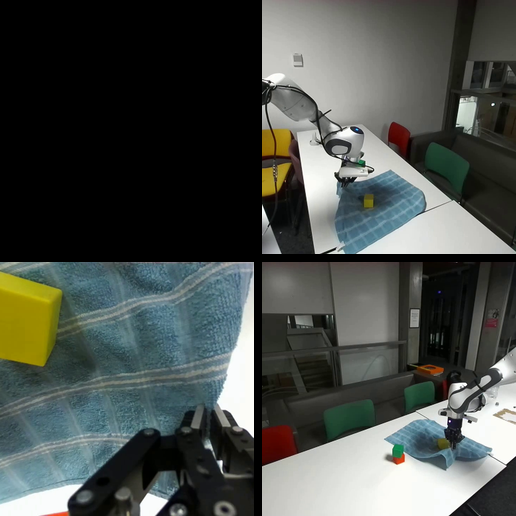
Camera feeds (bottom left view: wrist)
<question>please estimate depth for the point at 192,480
Answer in a sentence.</question>
<answer>The camera sees the point at 192,480 at a depth of 82 mm.</answer>
<question>In this picture, how far from the camera is the yellow block @ 6,320? Answer in a sentence.</question>
<answer>In this image, the depth of the yellow block @ 6,320 is roughly 161 mm.</answer>
<question>I'm trying to figure out if the point at 114,490 or the point at 46,302 is closer to the camera. Which? Answer in a sentence.</question>
<answer>From the camera's viewpoint, the closer of the point at 114,490 and the point at 46,302 is the point at 114,490.</answer>
<question>Give the depth of the point at 96,274 relative to the camera. Answer in a sentence.</question>
<answer>Judging by eye, the point at 96,274 is 187 mm from the camera.</answer>
<question>Need to know the nearer one: the point at 52,286 or the point at 240,373. Answer in a sentence.</question>
<answer>Of the point at 52,286 and the point at 240,373, nearest the camera position is the point at 52,286.</answer>
<question>Guess how far the point at 212,478 is from the lens. Answer in a sentence.</question>
<answer>Along the camera's viewing axis, the point at 212,478 is 82 mm out.</answer>
